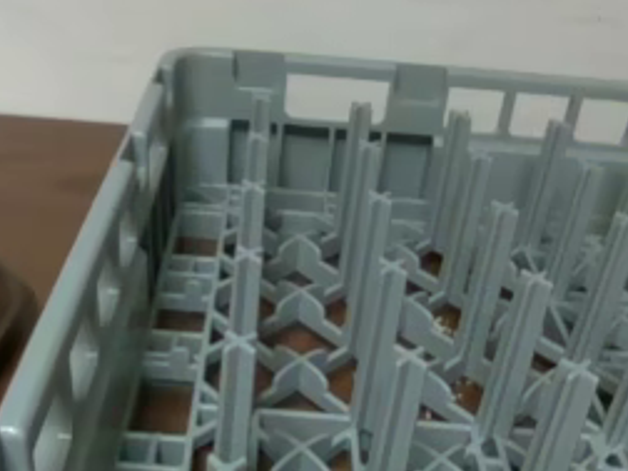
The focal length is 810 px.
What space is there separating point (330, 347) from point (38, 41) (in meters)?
0.34

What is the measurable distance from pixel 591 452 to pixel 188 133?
0.911ft

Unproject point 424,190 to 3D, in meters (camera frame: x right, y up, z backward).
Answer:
(0.066, 0.027, -0.495)

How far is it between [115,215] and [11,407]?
0.347 ft

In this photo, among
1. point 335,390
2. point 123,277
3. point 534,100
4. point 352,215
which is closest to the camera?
point 123,277

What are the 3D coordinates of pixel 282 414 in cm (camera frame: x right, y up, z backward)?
(-1.3, -7.1, -32.0)

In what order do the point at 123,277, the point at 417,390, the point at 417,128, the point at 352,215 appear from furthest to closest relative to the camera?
the point at 417,128, the point at 352,215, the point at 123,277, the point at 417,390

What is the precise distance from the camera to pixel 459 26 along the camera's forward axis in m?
0.57

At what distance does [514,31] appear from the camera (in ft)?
1.87

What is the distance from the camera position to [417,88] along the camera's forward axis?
47.8 centimetres

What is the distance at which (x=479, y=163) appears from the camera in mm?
441

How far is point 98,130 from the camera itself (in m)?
0.59

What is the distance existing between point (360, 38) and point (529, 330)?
319 mm

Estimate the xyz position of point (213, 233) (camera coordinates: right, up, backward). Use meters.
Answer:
(-0.058, 0.001, -0.460)

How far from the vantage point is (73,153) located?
0.56 m

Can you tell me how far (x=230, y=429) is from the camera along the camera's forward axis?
0.844 ft

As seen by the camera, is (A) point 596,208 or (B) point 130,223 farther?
(A) point 596,208

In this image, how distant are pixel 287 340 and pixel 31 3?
0.33 metres

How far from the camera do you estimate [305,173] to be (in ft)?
1.62

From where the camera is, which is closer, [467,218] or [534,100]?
[467,218]

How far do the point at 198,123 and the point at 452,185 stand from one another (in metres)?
0.15

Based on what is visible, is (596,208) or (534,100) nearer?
(596,208)

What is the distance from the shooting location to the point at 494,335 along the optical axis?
0.38 meters
